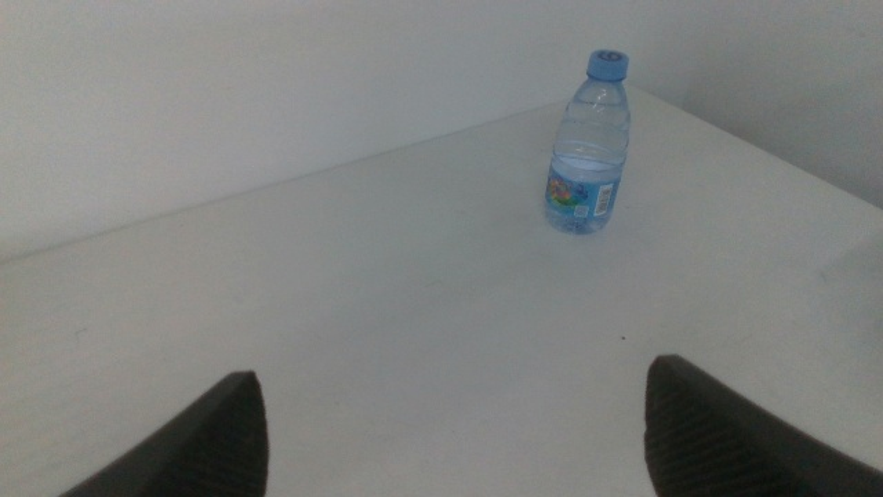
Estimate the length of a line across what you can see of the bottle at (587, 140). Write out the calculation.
Physical size ~ 5.9 cm
Edges: (558, 133), (625, 150)
Size in pixels = sqrt((625 - 558)**2 + (150 - 133)**2) = 69 px
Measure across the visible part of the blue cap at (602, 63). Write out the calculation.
Physical size ~ 3.0 cm
Edges: (590, 61), (626, 69)
Size in pixels = sqrt((626 - 590)**2 + (69 - 61)**2) = 37 px
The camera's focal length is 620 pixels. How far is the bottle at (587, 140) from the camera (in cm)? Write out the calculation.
Depth = focal length * physical size / size in pixels = 620 * 5.9 / 69 = 53.0 cm
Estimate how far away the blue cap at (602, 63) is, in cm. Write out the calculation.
Depth = focal length * physical size / size in pixels = 620 * 3.0 / 37 = 50.3 cm
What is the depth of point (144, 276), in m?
0.552
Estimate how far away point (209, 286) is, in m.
0.542
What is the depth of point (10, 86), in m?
0.475
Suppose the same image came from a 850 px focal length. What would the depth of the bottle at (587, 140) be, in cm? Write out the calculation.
Depth = focal length * physical size / size in pixels = 850 * 5.9 / 69 = 72.7 cm
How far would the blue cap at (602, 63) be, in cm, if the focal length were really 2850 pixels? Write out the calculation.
Depth = focal length * physical size / size in pixels = 2850 * 3.0 / 37 = 231.1 cm
